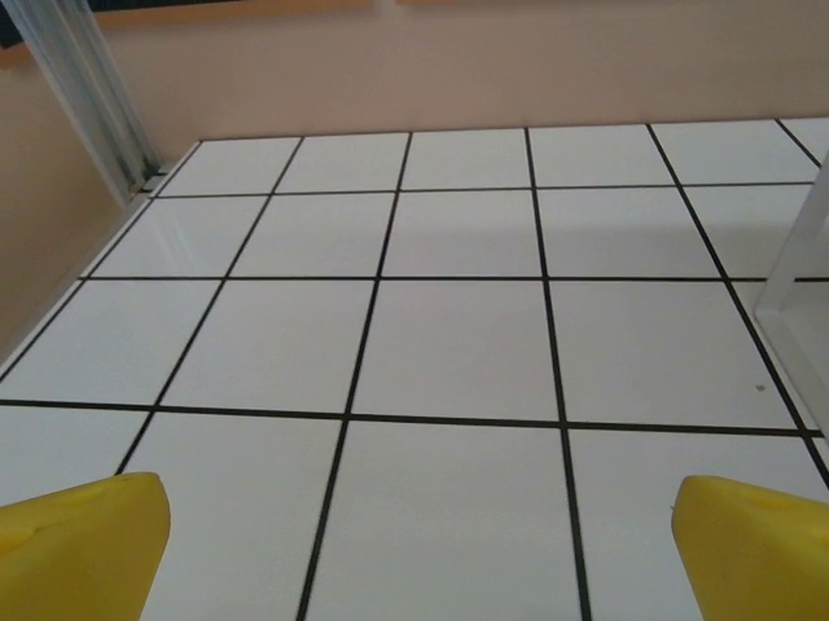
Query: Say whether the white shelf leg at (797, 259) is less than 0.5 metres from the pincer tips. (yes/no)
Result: yes
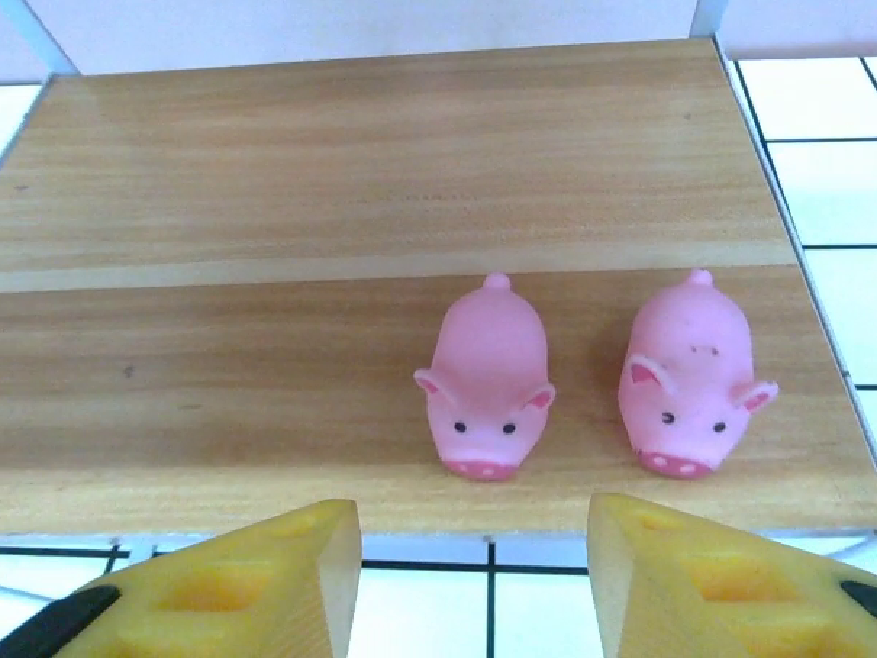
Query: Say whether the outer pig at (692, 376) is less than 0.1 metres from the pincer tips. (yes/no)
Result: yes
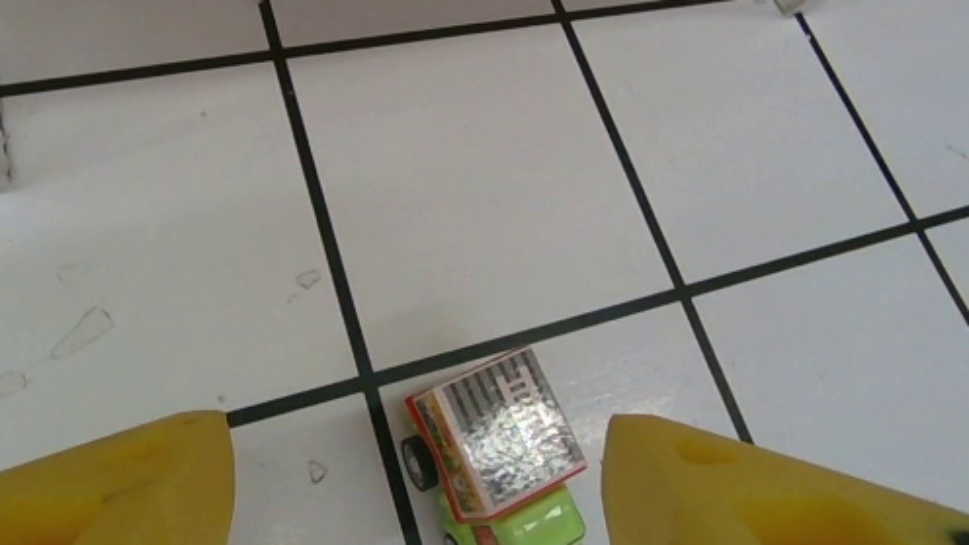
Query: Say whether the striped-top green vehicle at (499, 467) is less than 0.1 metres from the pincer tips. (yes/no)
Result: yes
